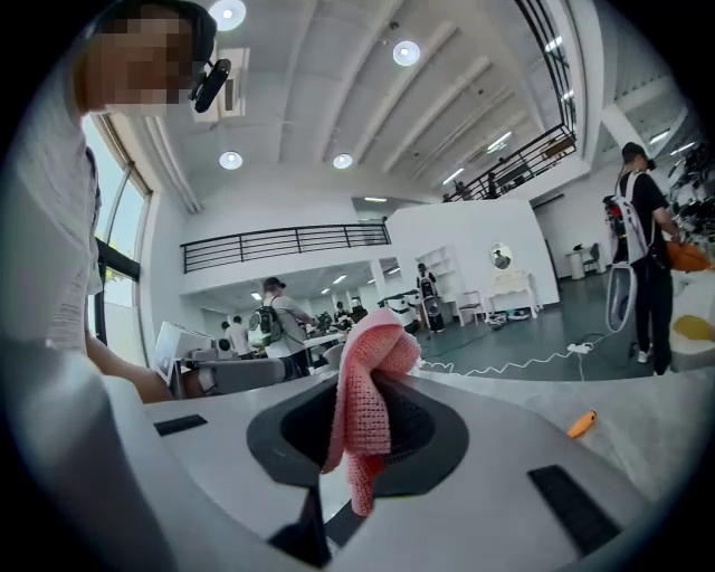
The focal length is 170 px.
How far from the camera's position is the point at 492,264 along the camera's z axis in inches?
119.99

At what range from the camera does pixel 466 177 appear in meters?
6.244

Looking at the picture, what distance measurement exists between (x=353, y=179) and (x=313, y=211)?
7.331ft

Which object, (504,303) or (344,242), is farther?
(344,242)

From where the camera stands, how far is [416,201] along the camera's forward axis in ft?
23.237

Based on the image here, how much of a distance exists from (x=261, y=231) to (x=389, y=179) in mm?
5496

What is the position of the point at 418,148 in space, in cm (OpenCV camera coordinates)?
(208.4, -516.1, 504.7)

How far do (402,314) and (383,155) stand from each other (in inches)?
228.43

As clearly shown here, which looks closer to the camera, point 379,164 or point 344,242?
point 344,242

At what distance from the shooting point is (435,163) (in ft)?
19.538

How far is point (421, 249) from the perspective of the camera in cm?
458.8

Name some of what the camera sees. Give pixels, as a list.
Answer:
- cloth (364, 430)

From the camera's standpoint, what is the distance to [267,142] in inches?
137.02

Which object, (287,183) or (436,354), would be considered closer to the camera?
(436,354)

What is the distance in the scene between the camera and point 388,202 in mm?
6875

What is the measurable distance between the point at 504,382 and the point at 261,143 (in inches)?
244.39

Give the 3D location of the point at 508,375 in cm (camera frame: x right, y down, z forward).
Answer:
(147.9, 90.3, 125.6)

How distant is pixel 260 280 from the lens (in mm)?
4049
